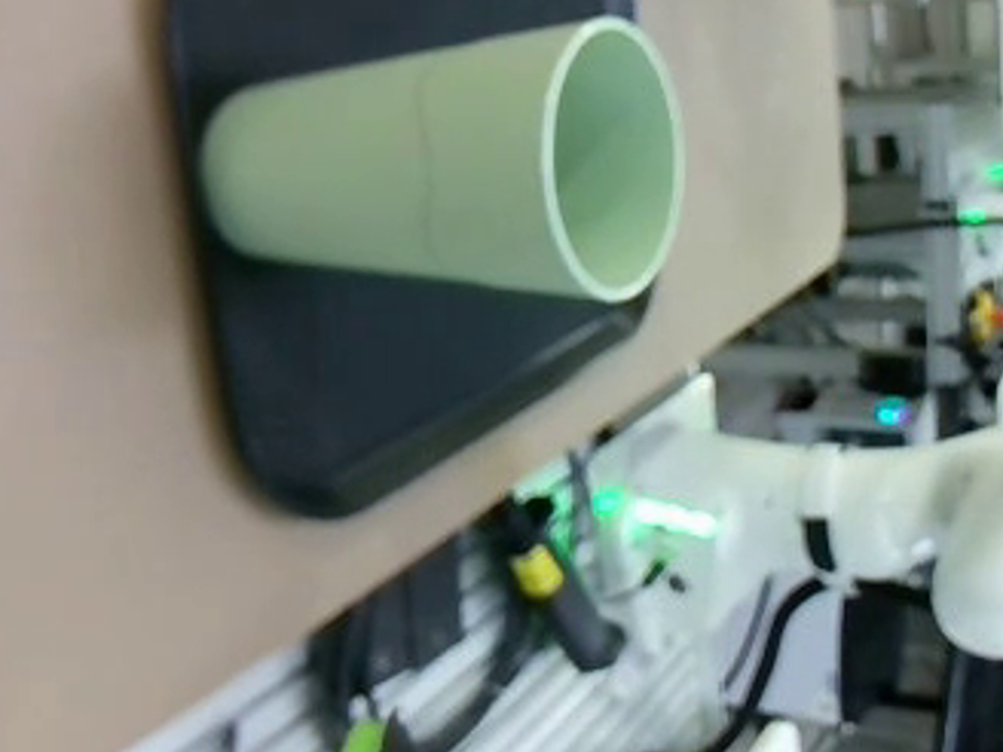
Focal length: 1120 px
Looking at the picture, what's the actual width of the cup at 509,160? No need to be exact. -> about 0.07 meters
